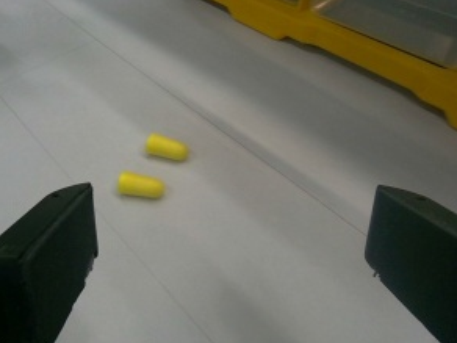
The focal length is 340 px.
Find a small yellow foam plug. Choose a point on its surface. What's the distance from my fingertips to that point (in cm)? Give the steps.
Where the fingertips would meet: pixel (226, 205), depth ~ 11.2 cm
Small yellow foam plug: pixel (138, 185), depth ~ 18.4 cm
Forward = object depth - fingertip depth = 18.4 - 11.2 = 7.2 cm
Right of the fingertips ~ -4.2 cm
Down from the fingertips ~ -0.7 cm
Distance = sqrt(forward**2 + right**2 + down**2) = sqrt(7.2**2 + (-4.2)**2 + (-0.7)**2) = 8.4 cm
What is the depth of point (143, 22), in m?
0.304
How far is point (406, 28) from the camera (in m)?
0.217
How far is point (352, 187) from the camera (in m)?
0.191
